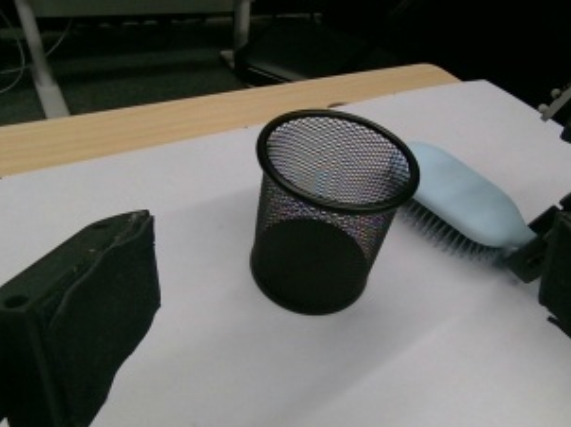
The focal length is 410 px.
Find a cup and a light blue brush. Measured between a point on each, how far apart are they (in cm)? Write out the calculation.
Cup: at (341, 176), depth ≈ 28.0 cm
Light blue brush: at (464, 212), depth ≈ 30.6 cm
Offset across the image ≈ 9.6 cm
Depth offset = 30.6 - 28.0 = 2.6 cm
Total distance = √(offset across the image² + depth offset²) = √(9.6² + 2.6²) = 9.9 cm
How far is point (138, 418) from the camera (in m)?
0.201
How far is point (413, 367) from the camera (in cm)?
25.1
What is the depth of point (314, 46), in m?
1.100
